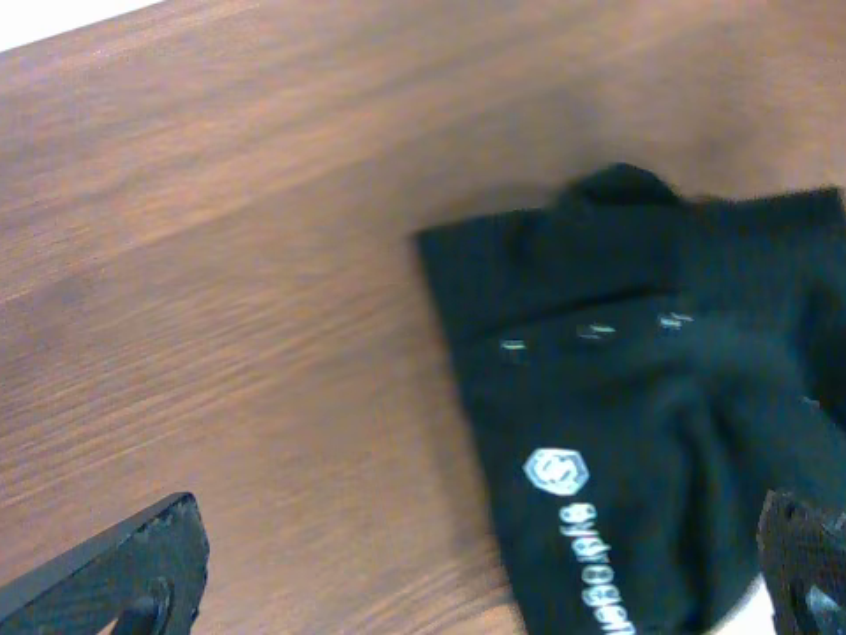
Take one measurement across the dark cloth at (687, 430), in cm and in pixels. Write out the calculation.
True span ≈ 22.7 cm
Endpoints: (616, 166), (734, 604)
Span in the image = sqrt((734 - 616)^2 + (604 - 166)^2) = 454 px
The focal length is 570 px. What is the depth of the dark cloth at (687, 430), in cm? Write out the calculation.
Depth = focal length * true span / span in the image = 570 * 22.7 / 454 = 28.5 cm
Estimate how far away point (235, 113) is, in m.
0.344
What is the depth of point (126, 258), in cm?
32.1
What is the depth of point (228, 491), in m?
0.303
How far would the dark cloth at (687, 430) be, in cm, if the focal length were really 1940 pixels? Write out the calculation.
Depth = focal length * true span / span in the image = 1940 * 22.7 / 454 = 97.0 cm
